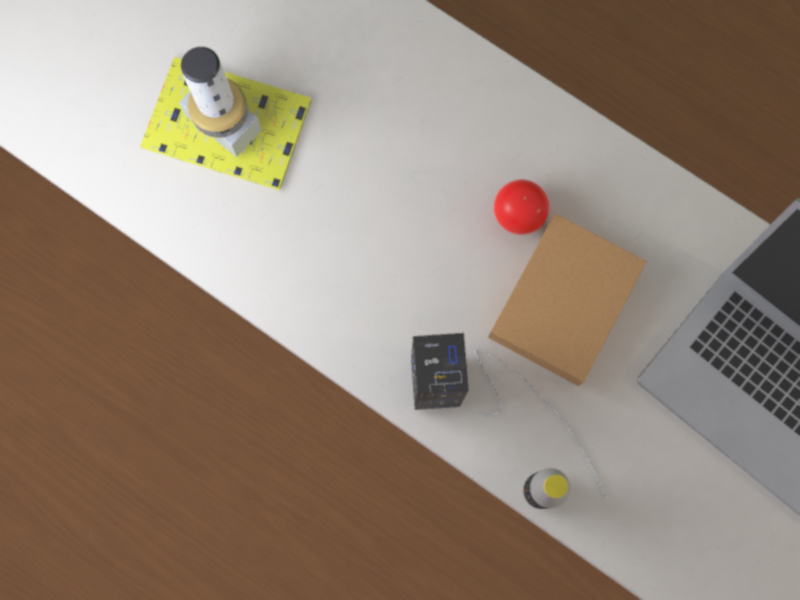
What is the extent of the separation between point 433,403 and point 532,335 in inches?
6.95

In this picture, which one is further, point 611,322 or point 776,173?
point 776,173

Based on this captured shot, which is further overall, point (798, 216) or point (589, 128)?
point (589, 128)

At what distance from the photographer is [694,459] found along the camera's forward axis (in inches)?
63.33

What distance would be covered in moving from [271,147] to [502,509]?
3.334 feet

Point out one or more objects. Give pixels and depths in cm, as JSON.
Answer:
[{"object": "box", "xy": [567, 300], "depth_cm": 160.5}, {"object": "bottle", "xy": [546, 489], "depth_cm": 143.9}]

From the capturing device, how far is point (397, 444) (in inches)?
92.92

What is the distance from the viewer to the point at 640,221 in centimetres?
168.1

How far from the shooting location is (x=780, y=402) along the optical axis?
1.614 meters

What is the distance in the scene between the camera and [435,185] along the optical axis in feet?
5.551

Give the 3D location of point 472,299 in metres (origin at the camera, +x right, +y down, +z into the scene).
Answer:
(0.108, -0.001, 1.656)

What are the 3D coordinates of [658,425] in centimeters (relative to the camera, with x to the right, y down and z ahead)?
(37.7, 18.3, 161.8)

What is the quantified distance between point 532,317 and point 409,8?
538mm

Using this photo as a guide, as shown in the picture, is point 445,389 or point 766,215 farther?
point 766,215

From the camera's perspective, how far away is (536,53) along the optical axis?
2543mm

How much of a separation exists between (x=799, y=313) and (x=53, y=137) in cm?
114.9

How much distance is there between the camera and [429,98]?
172.1 cm

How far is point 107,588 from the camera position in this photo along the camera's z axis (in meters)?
2.298
